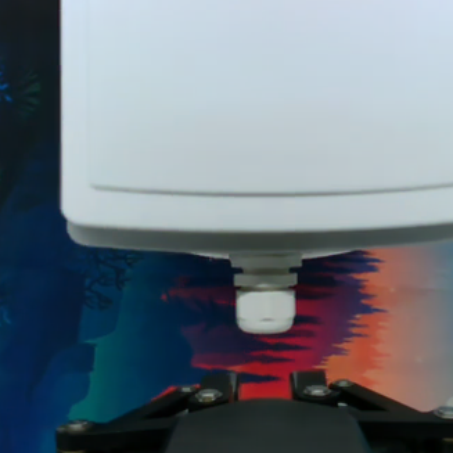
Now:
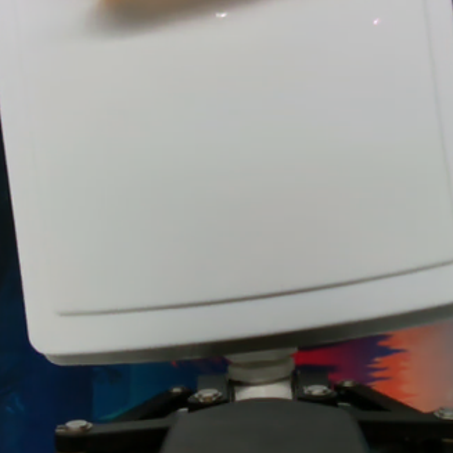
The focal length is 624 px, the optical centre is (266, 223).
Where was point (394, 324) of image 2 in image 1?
[396, 239]
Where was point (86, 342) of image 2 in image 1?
[111, 216]
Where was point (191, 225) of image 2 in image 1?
[224, 119]
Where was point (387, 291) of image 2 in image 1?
[395, 205]
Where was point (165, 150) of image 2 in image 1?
[209, 46]
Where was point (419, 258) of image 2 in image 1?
[428, 178]
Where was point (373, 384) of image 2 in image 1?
[351, 340]
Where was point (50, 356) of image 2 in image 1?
[75, 228]
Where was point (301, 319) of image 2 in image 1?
[313, 221]
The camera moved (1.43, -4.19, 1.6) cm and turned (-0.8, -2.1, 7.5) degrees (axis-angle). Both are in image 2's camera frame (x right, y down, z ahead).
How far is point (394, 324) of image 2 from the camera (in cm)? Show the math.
Same point in image 1: (396, 239)
Lens distortion: small
Corrected for the turn = (396, 239) rotated by (0.8, 2.1, -7.5) degrees = (420, 212)
Shift in y = 212 - 324 = -112 px
Pixels from centre = 212 - 223 = -11 px
Depth = (focal length * move down - pixels from centre * move ahead) / shift = (624 * (-4.19) - (-11) * 1.6) / (-112) = (-2614.56 - (-17.6)) / (-112) = -2596.96 / (-112) = 23.2 cm
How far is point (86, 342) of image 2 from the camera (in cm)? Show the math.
Same point in image 1: (111, 216)
Lens distortion: small
Corrected for the turn = (111, 216) rotated by (0.8, 2.1, -7.5) degrees = (135, 226)
Shift in y = 226 - 342 = -116 px
Pixels from centre = 226 - 223 = 3 px
Depth = (focal length * move down - pixels from centre * move ahead) / shift = (624 * (-4.19) - 3 * 1.6) / (-116) = (-2614.56 - 4.8) / (-116) = -2619.36 / (-116) = 22.6 cm
